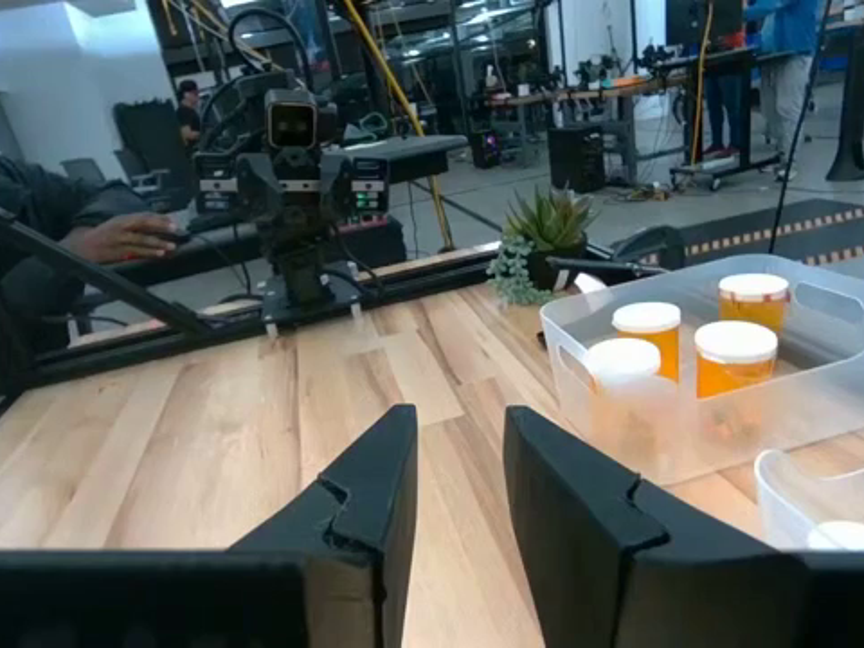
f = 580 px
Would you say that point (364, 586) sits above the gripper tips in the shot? no
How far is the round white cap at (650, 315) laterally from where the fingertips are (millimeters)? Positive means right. +155
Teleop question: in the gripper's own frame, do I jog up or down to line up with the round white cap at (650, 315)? down
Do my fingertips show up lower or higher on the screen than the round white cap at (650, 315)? lower
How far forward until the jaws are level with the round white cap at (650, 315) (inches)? 11.4
